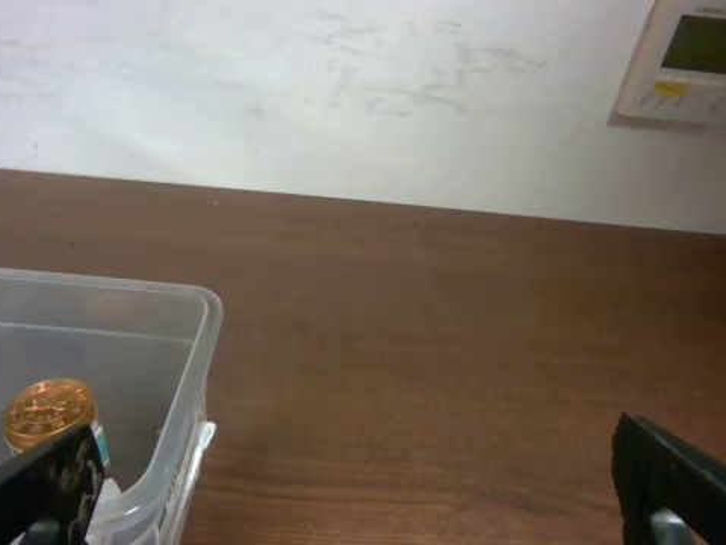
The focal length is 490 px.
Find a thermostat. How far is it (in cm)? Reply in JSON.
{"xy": [698, 52], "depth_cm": 52.2}
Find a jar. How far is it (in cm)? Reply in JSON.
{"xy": [53, 406], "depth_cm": 23.7}
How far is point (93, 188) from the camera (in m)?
0.58
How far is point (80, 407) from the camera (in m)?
0.24
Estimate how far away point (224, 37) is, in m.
0.53
